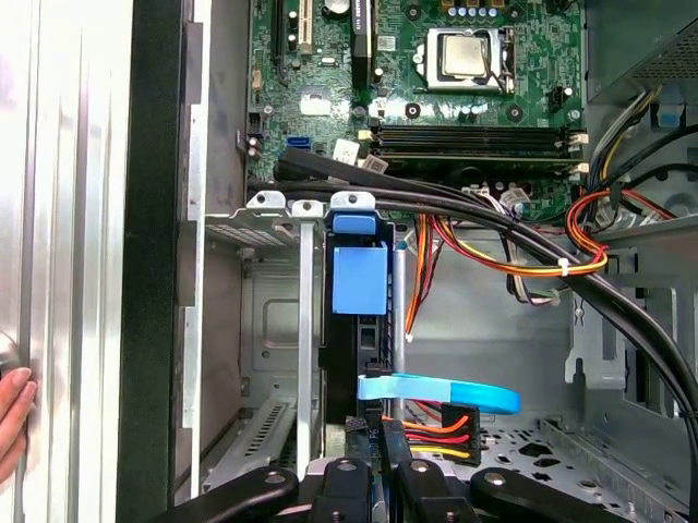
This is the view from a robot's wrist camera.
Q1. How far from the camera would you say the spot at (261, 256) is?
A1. approximately 32.2 centimeters

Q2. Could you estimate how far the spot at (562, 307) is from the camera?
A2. approximately 32.5 centimeters

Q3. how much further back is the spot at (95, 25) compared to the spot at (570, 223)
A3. approximately 5.8 centimeters

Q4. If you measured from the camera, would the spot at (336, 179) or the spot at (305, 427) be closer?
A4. the spot at (305, 427)

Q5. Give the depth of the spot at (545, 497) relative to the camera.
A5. approximately 9.6 centimeters

